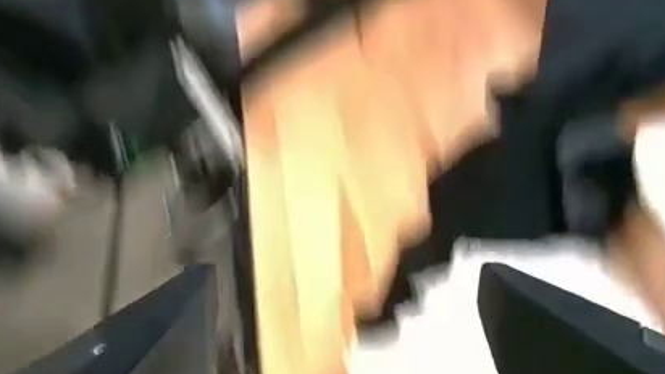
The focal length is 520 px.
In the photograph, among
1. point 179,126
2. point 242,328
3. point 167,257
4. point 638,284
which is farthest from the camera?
point 167,257

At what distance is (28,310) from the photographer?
2746 millimetres

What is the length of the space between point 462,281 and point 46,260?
3091mm

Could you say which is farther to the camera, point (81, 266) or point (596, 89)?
point (81, 266)

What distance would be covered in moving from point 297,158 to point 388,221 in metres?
0.160

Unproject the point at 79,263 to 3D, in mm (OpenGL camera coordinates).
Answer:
(-1318, -400, -2658)

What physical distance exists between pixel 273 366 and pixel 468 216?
0.757 ft

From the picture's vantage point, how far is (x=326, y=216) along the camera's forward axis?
531 millimetres

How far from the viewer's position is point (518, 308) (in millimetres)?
91

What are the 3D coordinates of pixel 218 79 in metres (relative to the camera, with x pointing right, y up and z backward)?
(-0.157, 0.147, -0.714)

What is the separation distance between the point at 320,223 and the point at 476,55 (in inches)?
8.81

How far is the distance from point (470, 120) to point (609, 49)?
13.9cm

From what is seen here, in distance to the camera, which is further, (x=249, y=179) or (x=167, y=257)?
(x=167, y=257)

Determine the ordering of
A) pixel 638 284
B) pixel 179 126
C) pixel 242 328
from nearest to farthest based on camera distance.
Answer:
pixel 638 284
pixel 242 328
pixel 179 126

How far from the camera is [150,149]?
2.639 ft

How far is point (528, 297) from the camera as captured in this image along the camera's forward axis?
0.088 meters

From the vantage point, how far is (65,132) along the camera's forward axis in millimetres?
757

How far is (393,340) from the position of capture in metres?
0.370

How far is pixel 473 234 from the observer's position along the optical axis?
15.38 inches

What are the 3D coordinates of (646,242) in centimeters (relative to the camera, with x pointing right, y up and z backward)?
(20.7, -3.7, -35.2)

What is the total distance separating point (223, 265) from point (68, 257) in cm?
254.9

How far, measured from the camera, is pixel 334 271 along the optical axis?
1.617 feet

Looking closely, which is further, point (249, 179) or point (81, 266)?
point (81, 266)
